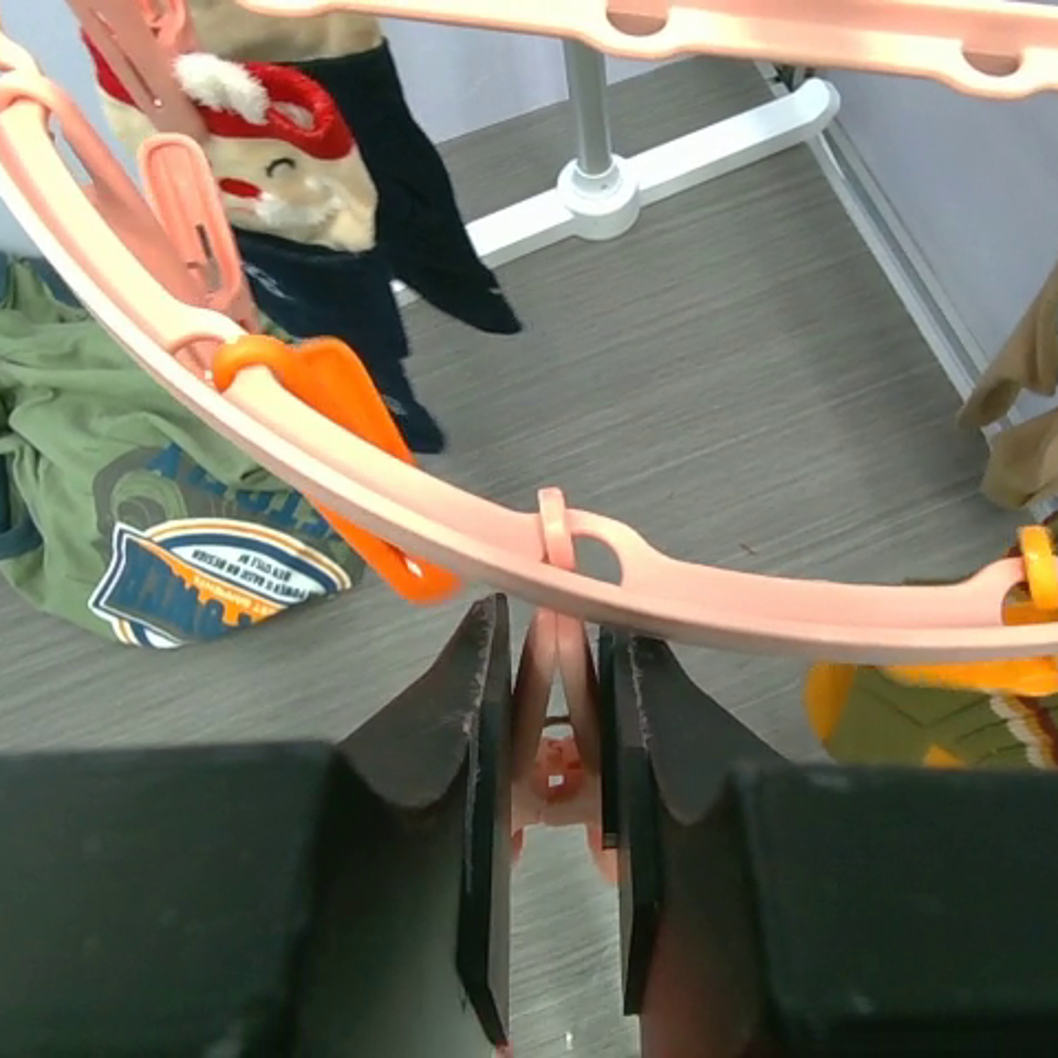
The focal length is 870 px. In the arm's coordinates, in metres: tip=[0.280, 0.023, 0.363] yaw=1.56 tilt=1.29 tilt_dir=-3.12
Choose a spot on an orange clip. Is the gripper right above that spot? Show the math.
Orange clip: at (322, 373)
Where the gripper would land: (571, 632)
Offset right in the picture ≈ -0.030 m
Offset up in the picture ≈ 0.028 m
Picture right, in the arm's axes = (cos(yaw), sin(yaw)) = (cos(1.56), sin(1.56)) = (0.011, 1.000)
Picture up, in the arm's axes = (-sin(yaw), cos(yaw)) = (-1.000, 0.011)
Move = offset right * picture right + offset up * picture up = -0.030 * (0.011, 1.000) + 0.028 * (-1.000, 0.011) = (-0.028, -0.030) m
Target = tip + move = (0.280, 0.023) + (-0.028, -0.030) = (0.252, -0.007) m
Distance to move = sqrt((-0.028)^2 + (-0.030)^2) = 0.041 m
Lined up (within 0.02 m)? 0.041 >= 0.02, so no
